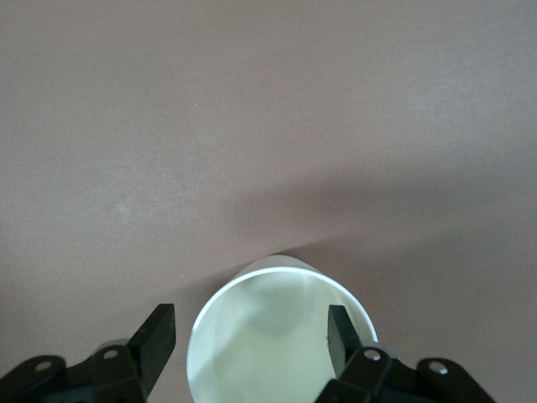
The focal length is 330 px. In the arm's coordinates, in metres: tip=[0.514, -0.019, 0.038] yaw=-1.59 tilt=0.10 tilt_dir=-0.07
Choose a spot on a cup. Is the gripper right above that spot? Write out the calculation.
Cup: pixel (277, 353)
Where the gripper would land: (254, 304)
Gap right in the picture: about 0.013 m
Gap up in the picture: about -0.025 m
Picture right, in the arm's axes = (cos(yaw), sin(yaw)) = (cos(-1.59), sin(-1.59)) = (-0.019, -1.000)
Picture up, in the arm's axes = (-sin(yaw), cos(yaw)) = (1.000, -0.019)
Move = gap right * picture right + gap up * picture up = 0.013 * (-0.019, -1.000) + (-0.025) * (1.000, -0.019) = (-0.025, -0.013) m
Target = tip + move = (0.514, -0.019) + (-0.025, -0.013) = (0.489, -0.032) m
Distance to move = sqrt((-0.025)^2 + (-0.013)^2) = 0.028 m
Lined up (within 0.02 m)? 0.028 >= 0.02, so no
